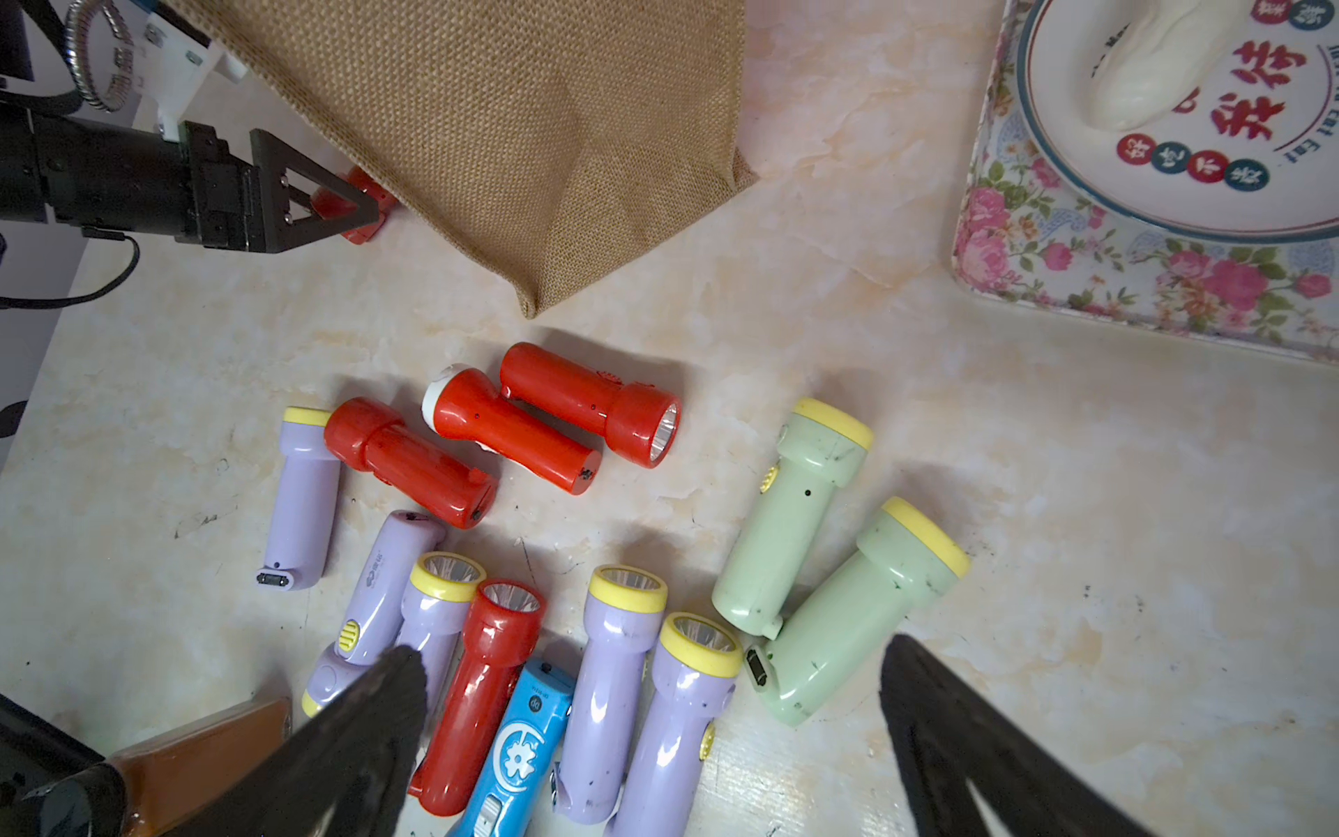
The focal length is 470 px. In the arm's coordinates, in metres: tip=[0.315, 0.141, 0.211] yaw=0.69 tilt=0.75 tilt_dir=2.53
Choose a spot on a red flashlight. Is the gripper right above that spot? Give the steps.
Red flashlight: pixel (499, 635)
Where the gripper would land: (731, 583)
Offset right in the image ≈ -0.134 m
Offset up in the image ≈ -0.029 m
Image right, in the arm's axes = (cos(yaw), sin(yaw)) = (cos(0.69), sin(0.69)) = (0.771, 0.637)
Image up, in the arm's axes = (-sin(yaw), cos(yaw)) = (-0.637, 0.771)
Move = offset right * image right + offset up * image up = -0.134 * (0.771, 0.637) + (-0.029) * (-0.637, 0.771) = (-0.085, -0.108) m
Goal = tip + move = (0.315, 0.141) + (-0.085, -0.108) = (0.230, 0.033) m
Length of the move = sqrt((-0.085)^2 + (-0.108)^2) = 0.137 m
Lined up (within 0.02 m)? 0.137 >= 0.02, so no
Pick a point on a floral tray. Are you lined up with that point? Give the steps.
Floral tray: pixel (1043, 251)
Where the gripper would land: (731, 583)
Offset right in the image ≈ 0.187 m
Offset up in the image ≈ 0.176 m
Image right, in the arm's axes = (cos(yaw), sin(yaw)) = (cos(0.69), sin(0.69)) = (0.771, 0.637)
Image up, in the arm's axes = (-sin(yaw), cos(yaw)) = (-0.637, 0.771)
Move = offset right * image right + offset up * image up = 0.187 * (0.771, 0.637) + 0.176 * (-0.637, 0.771) = (0.032, 0.255) m
Goal = tip + move = (0.315, 0.141) + (0.032, 0.255) = (0.347, 0.396) m
Length of the move = sqrt(0.032^2 + 0.255^2) = 0.257 m
Lined up (within 0.02 m)? 0.257 >= 0.02, so no
